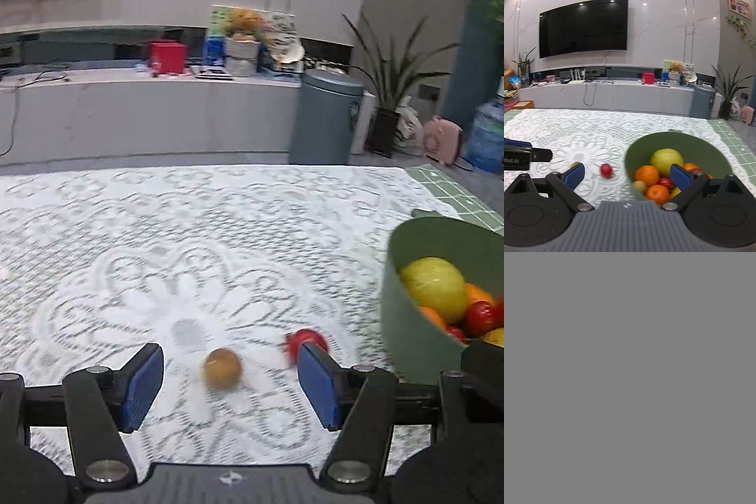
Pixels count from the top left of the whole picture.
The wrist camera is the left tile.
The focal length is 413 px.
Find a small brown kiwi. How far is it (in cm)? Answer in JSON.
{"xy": [223, 368], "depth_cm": 26.4}
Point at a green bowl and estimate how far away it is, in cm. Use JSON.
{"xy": [410, 327], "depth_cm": 24.9}
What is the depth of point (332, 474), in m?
0.06
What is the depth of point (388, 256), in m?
0.28
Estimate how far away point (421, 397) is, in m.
0.09
